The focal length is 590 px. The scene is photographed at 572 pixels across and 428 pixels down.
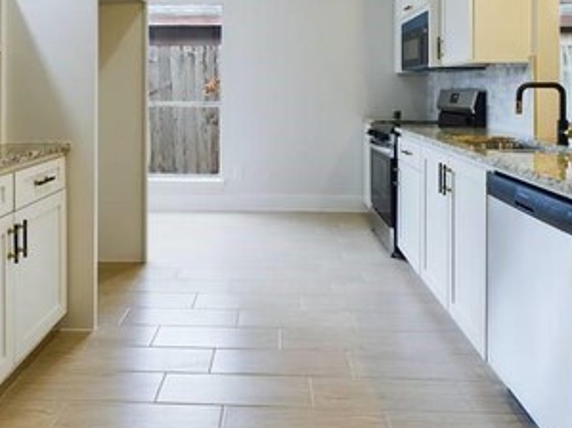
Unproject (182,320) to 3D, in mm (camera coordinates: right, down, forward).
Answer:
(-526, 516, 3072)

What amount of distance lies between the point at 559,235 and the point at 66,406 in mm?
1773

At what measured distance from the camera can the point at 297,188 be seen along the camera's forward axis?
5.93 metres

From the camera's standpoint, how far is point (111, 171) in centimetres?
388

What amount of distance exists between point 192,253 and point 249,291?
3.08 feet

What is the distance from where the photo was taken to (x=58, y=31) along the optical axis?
8.64ft

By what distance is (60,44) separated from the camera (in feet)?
8.69

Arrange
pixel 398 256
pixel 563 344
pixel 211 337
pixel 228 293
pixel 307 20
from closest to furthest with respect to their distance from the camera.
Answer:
pixel 563 344, pixel 211 337, pixel 228 293, pixel 398 256, pixel 307 20

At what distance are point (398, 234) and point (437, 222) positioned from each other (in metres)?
1.04

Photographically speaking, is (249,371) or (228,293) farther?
(228,293)

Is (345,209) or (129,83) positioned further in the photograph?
(345,209)

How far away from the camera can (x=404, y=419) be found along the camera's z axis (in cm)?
223

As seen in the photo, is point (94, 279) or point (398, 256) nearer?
point (94, 279)

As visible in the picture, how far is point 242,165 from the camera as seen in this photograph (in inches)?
232

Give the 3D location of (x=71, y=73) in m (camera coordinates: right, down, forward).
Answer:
(-1.02, -0.67, 2.68)

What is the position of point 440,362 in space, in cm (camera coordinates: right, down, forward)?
(65, 61, 268)

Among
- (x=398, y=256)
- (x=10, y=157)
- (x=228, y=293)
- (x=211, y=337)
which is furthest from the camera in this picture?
(x=398, y=256)

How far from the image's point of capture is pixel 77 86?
2.69 meters

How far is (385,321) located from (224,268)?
125cm

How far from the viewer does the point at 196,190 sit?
5.93 m

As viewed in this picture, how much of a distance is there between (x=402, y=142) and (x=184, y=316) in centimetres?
181

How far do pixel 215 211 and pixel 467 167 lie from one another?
3.64 metres

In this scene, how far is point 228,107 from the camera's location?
229 inches
